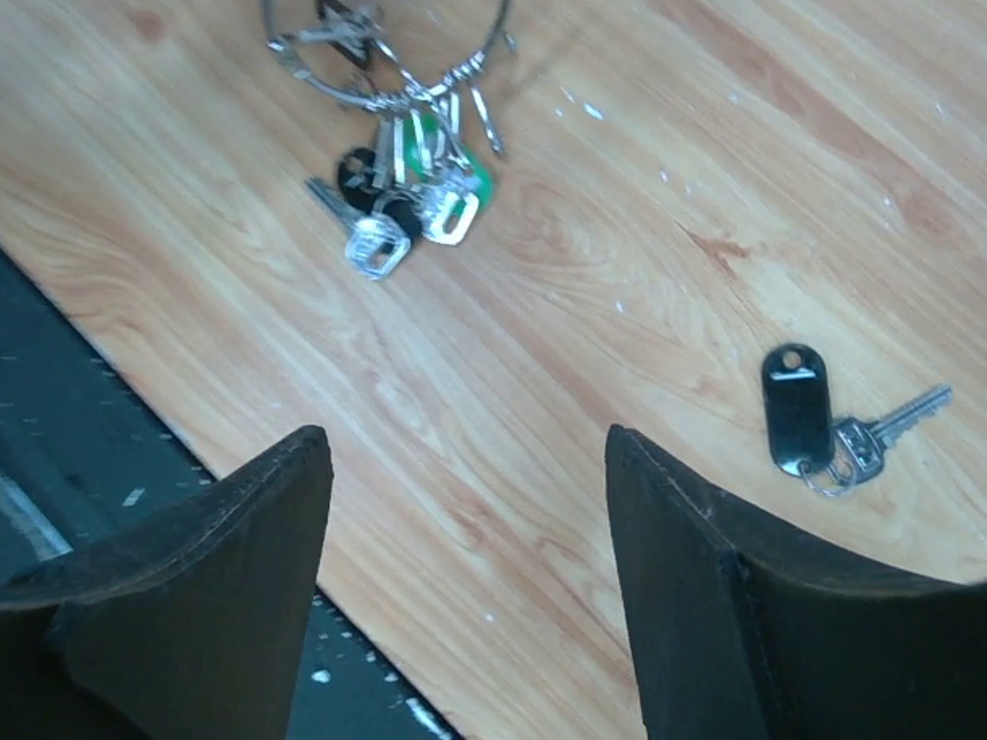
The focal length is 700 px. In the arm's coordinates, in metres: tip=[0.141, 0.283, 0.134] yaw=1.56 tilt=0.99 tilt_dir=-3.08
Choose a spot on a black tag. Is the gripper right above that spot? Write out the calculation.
Black tag: at (790, 369)
Going straight down, the gripper lands at: (492, 440)
Error right in the picture ≈ 0.110 m
Error up in the picture ≈ 0.026 m
Picture right, in the arm's axes = (cos(yaw), sin(yaw)) = (cos(1.56), sin(1.56)) = (0.011, 1.000)
Picture up, in the arm's axes = (-sin(yaw), cos(yaw)) = (-1.000, 0.011)
Move = error right × picture right + error up × picture up = 0.110 × (0.011, 1.000) + 0.026 × (-1.000, 0.011) = (-0.025, 0.110) m
Target = tip + move = (0.141, 0.283) + (-0.025, 0.110) = (0.116, 0.393) m
Distance to move = √((-0.025)² + 0.110²) = 0.113 m
Lined up (within 0.02 m)? 0.113 ≥ 0.02, so no
